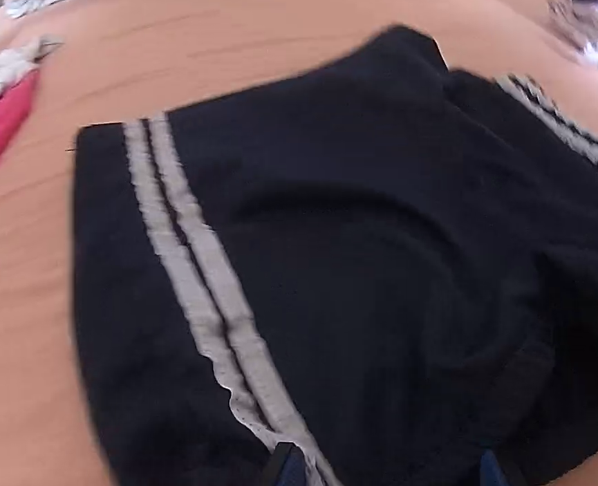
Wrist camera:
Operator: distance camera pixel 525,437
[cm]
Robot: Around 12.3 cm
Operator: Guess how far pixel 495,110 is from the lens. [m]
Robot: Around 0.230 m
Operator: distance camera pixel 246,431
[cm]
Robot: Around 12.4 cm
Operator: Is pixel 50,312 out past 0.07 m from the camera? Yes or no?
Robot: Yes
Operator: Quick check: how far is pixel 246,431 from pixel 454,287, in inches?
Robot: Around 3.6 in
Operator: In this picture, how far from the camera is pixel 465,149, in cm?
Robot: Around 20.4 cm
